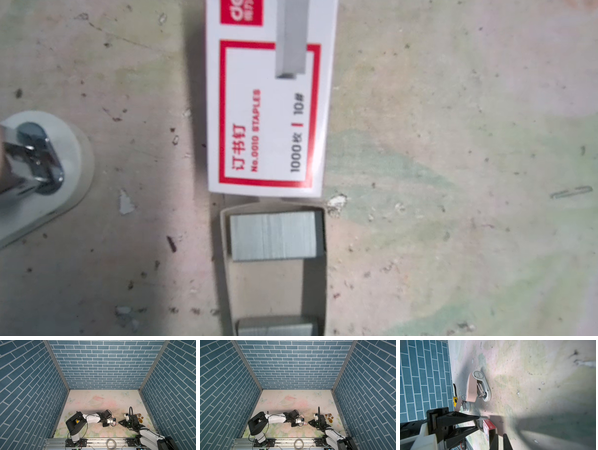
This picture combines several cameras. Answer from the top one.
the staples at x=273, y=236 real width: 13 mm
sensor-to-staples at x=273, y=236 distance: 93 mm
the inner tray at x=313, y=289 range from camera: 96 mm
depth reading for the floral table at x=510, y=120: 100 mm
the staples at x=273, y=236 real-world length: 25 mm
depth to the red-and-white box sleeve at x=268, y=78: 79 mm
